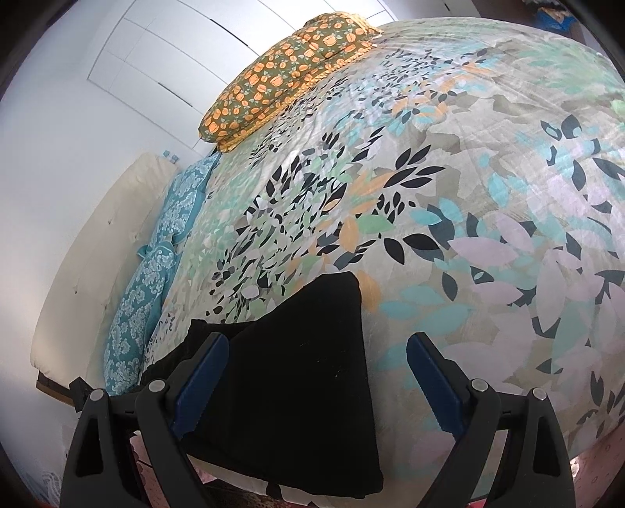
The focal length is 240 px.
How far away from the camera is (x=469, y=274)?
0.16 m

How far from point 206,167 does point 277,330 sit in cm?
135.7

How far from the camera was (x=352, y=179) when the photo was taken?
330 millimetres

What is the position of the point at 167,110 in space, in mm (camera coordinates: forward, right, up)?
(1647, -1469, 1571)

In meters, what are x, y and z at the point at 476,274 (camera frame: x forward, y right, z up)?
(0.153, 0.121, -0.004)

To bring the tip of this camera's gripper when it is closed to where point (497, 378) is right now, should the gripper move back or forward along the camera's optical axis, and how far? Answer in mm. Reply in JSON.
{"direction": "back", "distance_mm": 21}

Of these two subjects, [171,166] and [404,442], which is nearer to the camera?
[404,442]

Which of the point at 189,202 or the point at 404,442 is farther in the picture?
the point at 189,202

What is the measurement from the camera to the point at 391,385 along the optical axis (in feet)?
0.52

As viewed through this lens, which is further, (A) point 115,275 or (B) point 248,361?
(A) point 115,275

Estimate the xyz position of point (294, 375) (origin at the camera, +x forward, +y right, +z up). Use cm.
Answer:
(20.0, -1.9, -9.5)

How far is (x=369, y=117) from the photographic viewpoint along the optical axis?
38.1cm

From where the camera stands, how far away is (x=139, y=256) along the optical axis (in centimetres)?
103.9

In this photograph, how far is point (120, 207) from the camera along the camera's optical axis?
102.4 cm

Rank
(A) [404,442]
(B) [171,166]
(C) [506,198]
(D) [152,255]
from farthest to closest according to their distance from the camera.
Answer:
(B) [171,166] → (D) [152,255] → (C) [506,198] → (A) [404,442]

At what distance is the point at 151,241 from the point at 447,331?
4.507 ft

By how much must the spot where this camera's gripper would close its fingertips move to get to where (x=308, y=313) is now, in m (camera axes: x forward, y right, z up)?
(0.085, -0.009, -0.004)

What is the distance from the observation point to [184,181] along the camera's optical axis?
117.9 cm

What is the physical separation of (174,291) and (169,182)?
112.8 centimetres

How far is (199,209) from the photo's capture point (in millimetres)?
1043

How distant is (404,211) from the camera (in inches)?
9.21

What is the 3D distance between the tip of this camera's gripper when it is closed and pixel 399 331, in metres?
0.08

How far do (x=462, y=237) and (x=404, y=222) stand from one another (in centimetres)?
6.7

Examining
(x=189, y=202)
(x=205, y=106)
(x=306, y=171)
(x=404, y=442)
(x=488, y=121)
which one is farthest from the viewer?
(x=205, y=106)

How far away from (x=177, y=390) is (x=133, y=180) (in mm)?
1699

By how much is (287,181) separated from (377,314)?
1.254 ft

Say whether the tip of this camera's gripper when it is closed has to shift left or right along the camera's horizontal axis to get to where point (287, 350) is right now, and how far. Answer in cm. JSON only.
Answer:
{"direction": "left", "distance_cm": 2.8}
